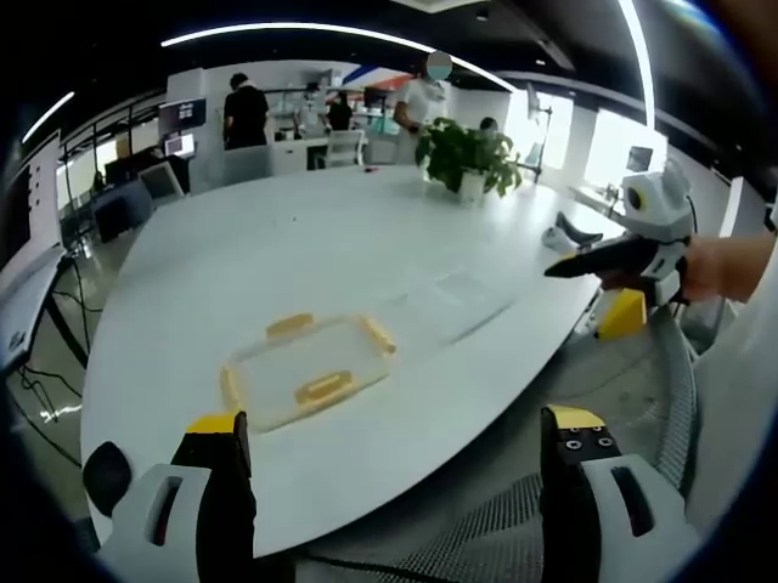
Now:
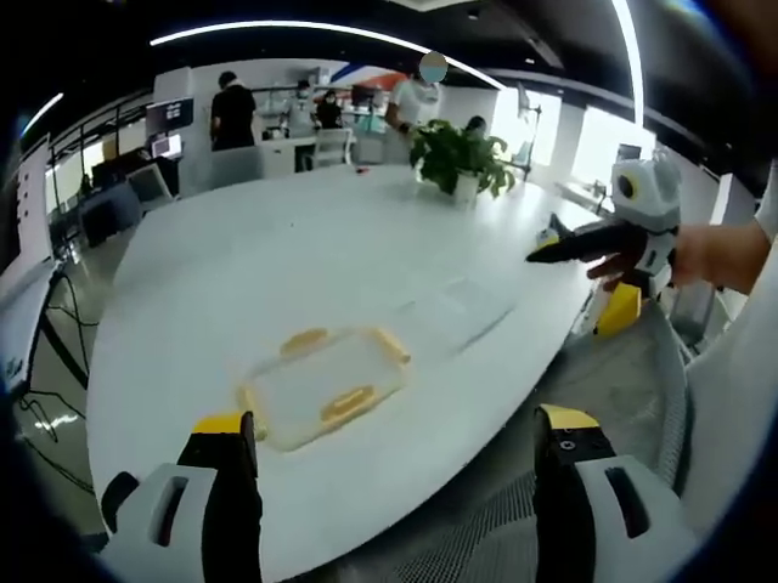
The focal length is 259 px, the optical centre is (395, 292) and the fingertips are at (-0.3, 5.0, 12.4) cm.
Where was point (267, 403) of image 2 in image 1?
[249, 385]
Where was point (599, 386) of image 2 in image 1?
[602, 386]
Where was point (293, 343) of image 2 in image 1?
[276, 327]
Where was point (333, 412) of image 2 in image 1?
[308, 395]
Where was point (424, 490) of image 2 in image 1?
[409, 477]
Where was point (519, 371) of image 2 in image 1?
[514, 366]
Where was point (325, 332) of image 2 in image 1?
[310, 318]
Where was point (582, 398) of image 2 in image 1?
[580, 398]
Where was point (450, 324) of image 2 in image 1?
[443, 317]
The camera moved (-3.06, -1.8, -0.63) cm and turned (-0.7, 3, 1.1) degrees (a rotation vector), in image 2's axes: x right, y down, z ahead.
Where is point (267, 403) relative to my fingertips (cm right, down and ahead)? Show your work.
Match in image 1: (249, 385)
Lens distortion: too large to triangulate
Depth ~ 23.5 cm
Right of the camera ~ -13.8 cm
Down from the camera ~ 11.9 cm
Offset = (right, down, depth) - fingertips = (-13.8, 11.9, 23.5) - (-0.3, 5.0, 12.4) = (-13.5, 6.9, 11.1) cm
Between the fingers? no
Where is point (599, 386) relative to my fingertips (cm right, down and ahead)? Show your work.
Match in image 1: (602, 386)
Lens distortion: too large to triangulate
Depth ~ 21.8 cm
Right of the camera ~ 24.0 cm
Down from the camera ~ 11.1 cm
Offset = (right, down, depth) - fingertips = (24.0, 11.1, 21.8) - (-0.3, 5.0, 12.4) = (24.3, 6.1, 9.4) cm
Between the fingers? no
